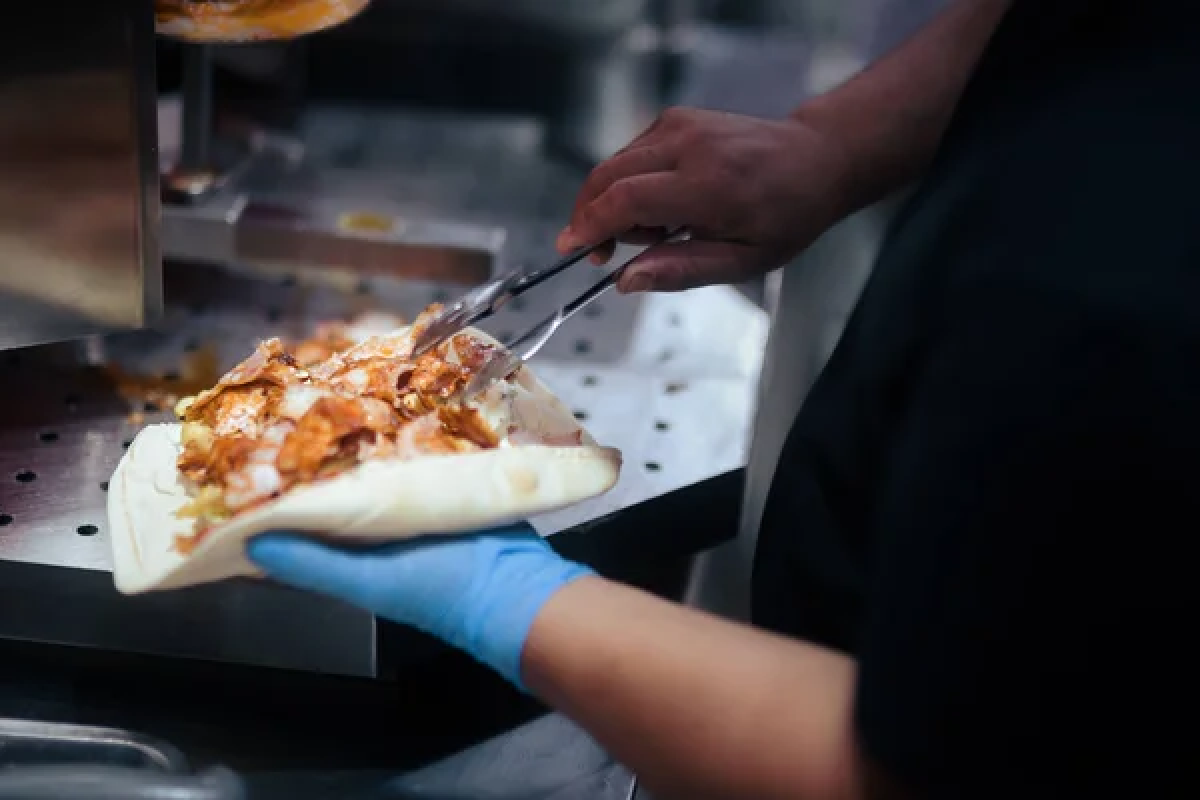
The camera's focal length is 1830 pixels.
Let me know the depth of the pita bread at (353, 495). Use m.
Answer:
0.858
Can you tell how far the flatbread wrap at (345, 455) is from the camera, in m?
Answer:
0.900
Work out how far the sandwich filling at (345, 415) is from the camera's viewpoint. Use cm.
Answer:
90.9
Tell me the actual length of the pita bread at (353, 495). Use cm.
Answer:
25.0
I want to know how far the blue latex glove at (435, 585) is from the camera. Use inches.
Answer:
34.2
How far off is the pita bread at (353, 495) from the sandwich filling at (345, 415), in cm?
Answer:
6.4
